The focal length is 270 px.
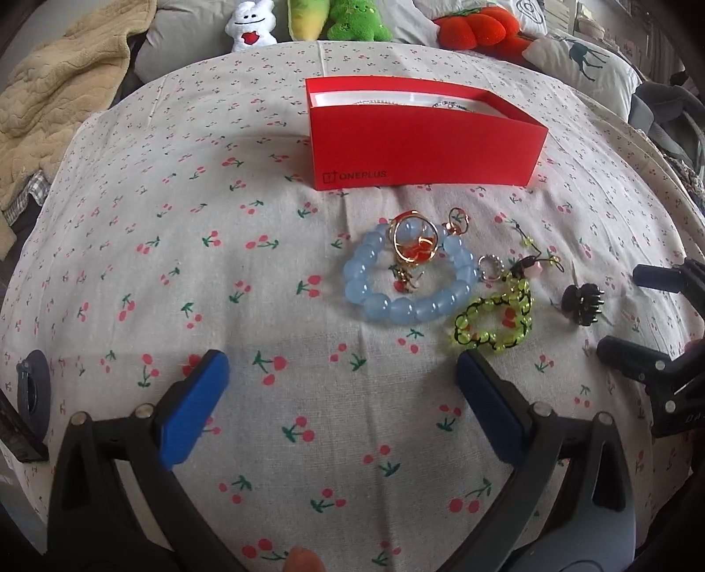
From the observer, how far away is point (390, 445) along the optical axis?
82 mm

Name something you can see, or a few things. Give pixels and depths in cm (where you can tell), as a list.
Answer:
- cherry-print cloth [176, 272]: 13.3 cm
- small gold ring [458, 219]
- small silver bead ring [491, 266]

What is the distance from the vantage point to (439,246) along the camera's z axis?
144mm

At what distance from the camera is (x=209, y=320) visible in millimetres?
117

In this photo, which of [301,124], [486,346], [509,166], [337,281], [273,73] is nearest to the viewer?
[486,346]

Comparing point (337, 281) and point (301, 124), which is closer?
point (337, 281)

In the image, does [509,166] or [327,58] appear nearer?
[509,166]

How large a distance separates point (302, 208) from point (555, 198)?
0.21 metres

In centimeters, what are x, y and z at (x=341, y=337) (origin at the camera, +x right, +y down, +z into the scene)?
(0.0, 2.5, 11.1)

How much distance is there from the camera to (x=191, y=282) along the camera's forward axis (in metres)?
0.13

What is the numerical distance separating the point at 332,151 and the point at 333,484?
0.17 m

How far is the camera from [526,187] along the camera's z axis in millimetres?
178

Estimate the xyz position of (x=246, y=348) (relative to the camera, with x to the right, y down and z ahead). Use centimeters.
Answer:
(-4.0, 3.0, 10.8)

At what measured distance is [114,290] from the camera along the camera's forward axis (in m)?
0.13

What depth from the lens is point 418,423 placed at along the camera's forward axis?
0.09m

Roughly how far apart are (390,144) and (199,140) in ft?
0.65

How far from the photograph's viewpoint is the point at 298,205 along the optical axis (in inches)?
6.27

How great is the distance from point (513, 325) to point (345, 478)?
100 millimetres
